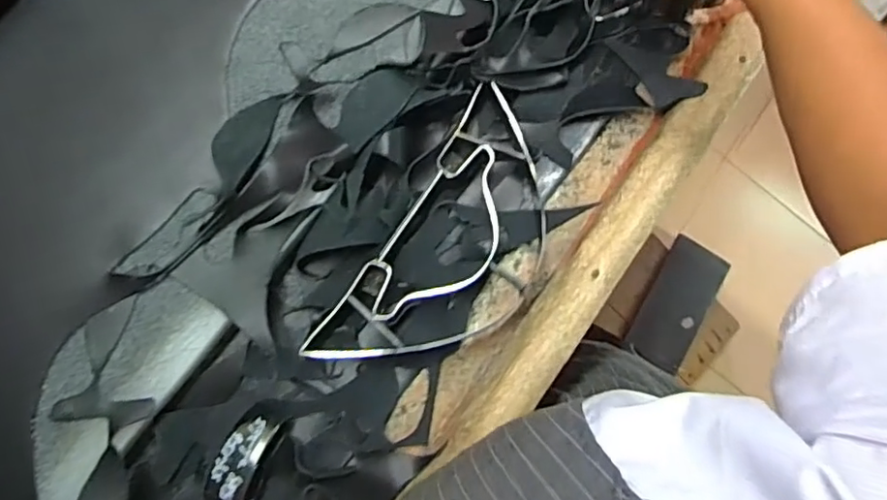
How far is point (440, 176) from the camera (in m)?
0.484
